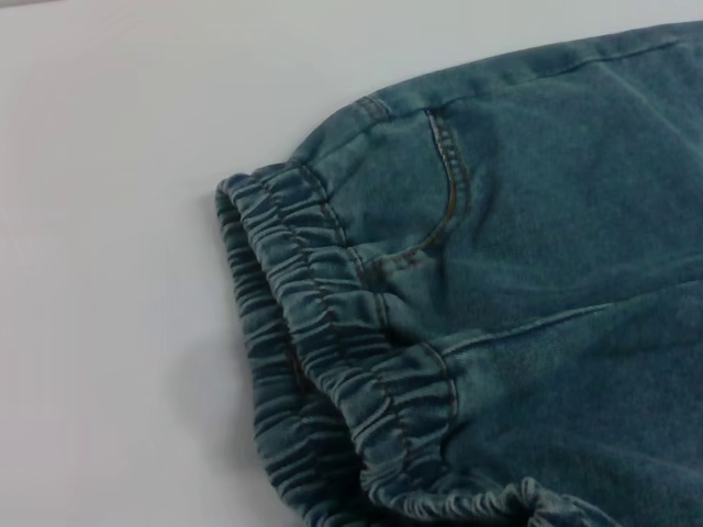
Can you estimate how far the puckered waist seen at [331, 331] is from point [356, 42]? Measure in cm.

18.5 cm

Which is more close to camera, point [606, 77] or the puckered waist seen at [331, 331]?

The puckered waist seen at [331, 331]

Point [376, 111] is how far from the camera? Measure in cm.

33.0 cm

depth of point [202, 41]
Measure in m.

0.359 m

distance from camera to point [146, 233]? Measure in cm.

29.6 cm

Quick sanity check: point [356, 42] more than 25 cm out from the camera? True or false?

True

